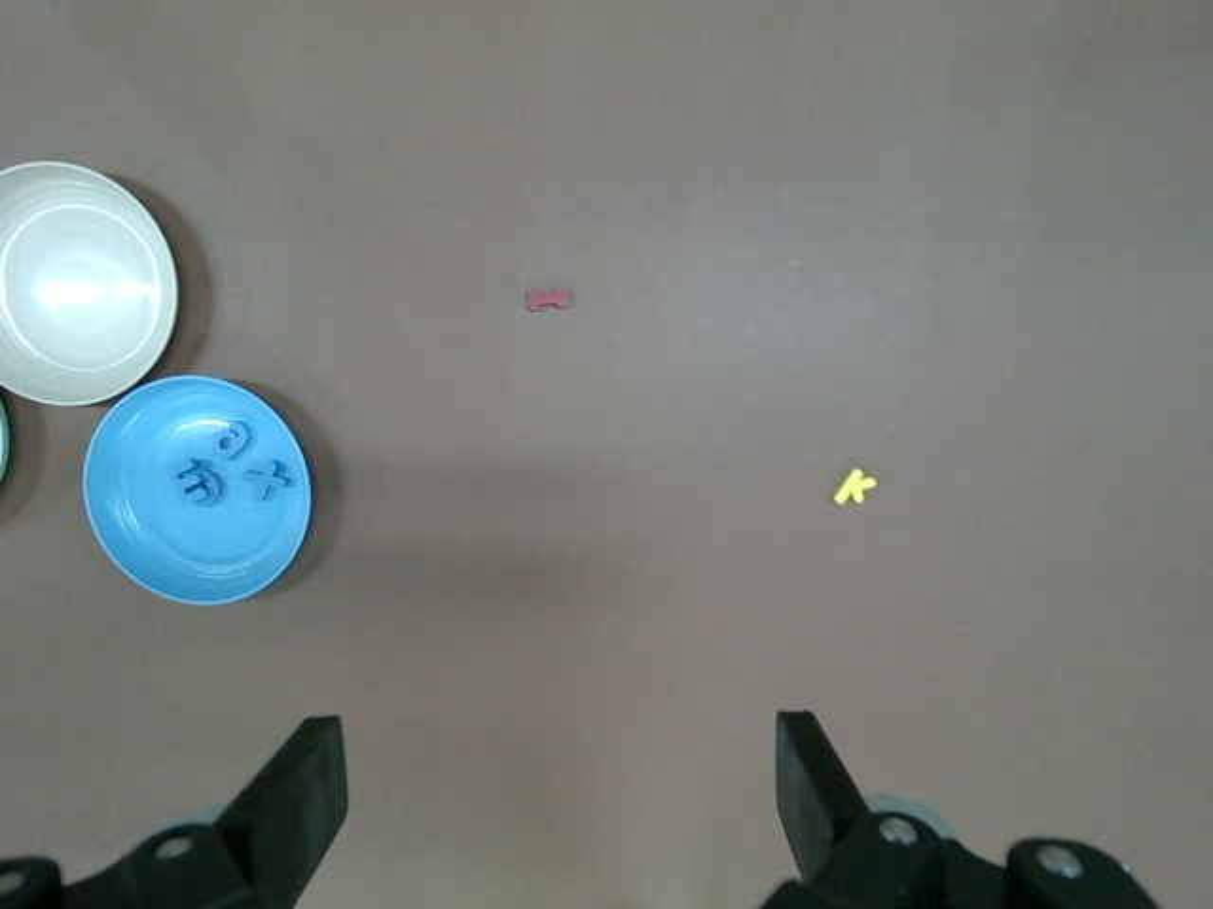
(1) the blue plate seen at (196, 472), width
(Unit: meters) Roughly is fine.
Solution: 0.19 meters
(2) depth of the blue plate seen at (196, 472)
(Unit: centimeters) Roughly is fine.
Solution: 63 centimeters
